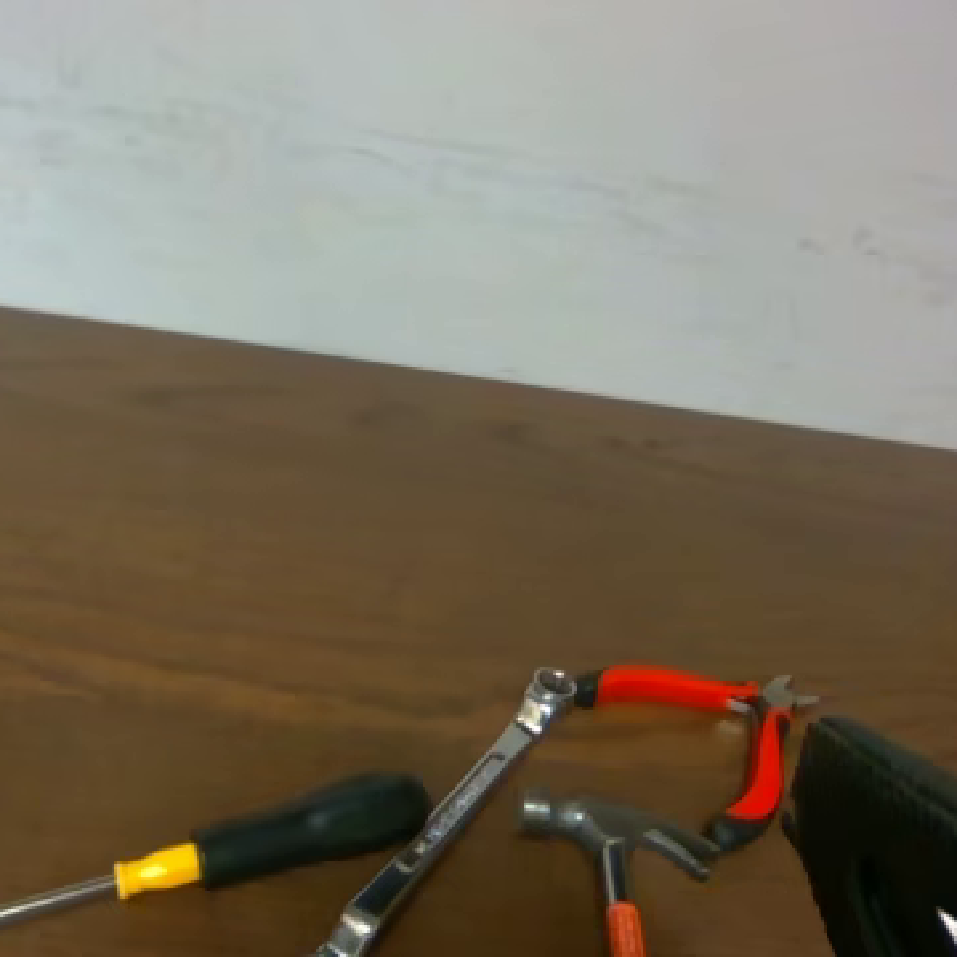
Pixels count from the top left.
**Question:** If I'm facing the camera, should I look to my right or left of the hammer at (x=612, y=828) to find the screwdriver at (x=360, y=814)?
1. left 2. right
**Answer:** 2.

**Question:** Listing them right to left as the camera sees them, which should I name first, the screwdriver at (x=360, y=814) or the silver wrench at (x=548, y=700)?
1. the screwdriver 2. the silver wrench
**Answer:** 2.

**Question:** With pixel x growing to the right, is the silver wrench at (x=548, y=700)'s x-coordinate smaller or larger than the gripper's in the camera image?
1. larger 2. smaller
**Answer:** 1.

